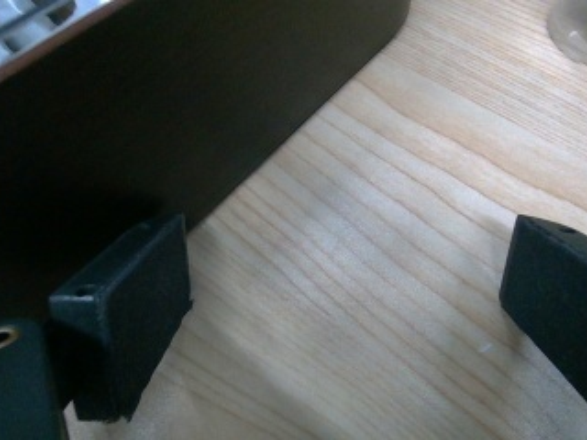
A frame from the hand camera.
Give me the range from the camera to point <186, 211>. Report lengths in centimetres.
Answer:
10.1cm
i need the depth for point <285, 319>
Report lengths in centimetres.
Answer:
9.8cm
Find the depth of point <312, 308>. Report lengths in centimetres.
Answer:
9.9cm
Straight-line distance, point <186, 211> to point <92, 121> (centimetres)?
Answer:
4.0cm
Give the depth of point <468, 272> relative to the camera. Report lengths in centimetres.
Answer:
10.2cm
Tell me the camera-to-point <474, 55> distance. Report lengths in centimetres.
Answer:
13.9cm
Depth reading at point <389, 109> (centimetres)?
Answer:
12.9cm
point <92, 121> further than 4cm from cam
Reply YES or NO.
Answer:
YES
